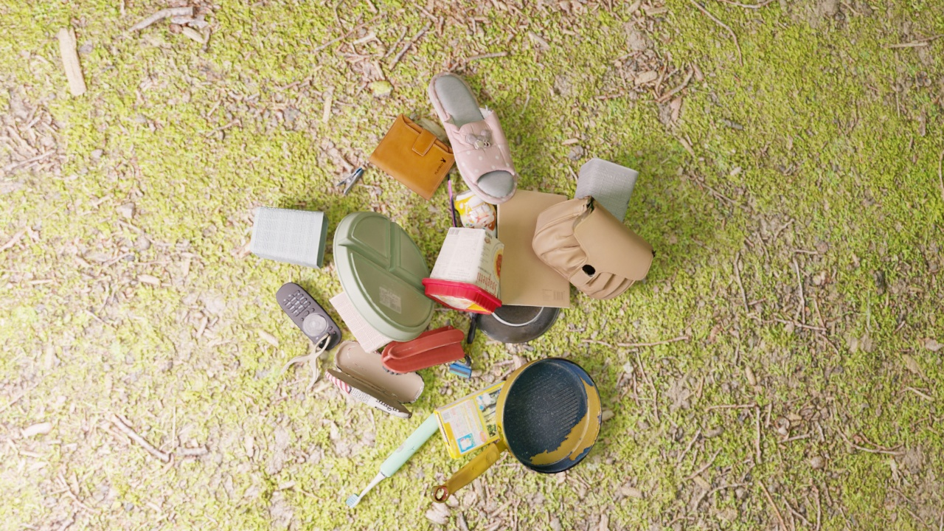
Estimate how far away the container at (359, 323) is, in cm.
113.4
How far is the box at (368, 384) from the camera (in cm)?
113.2
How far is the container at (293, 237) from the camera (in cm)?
113.3
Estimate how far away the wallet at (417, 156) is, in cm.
121.3
